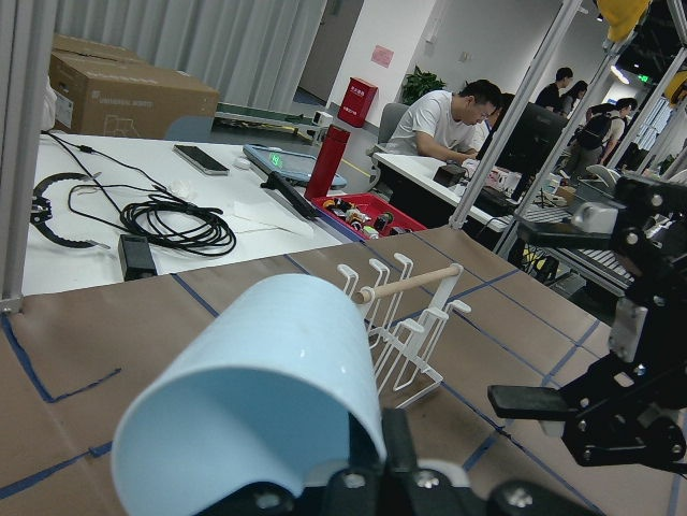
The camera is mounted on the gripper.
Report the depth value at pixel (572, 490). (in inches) About 26in.
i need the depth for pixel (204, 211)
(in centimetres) Roughly 109cm.
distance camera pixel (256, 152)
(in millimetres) About 1529mm.
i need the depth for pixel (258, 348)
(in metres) The camera is 0.14m from pixel (258, 348).
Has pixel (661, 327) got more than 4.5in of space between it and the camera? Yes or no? yes
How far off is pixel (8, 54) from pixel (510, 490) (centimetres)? Close to 50cm.
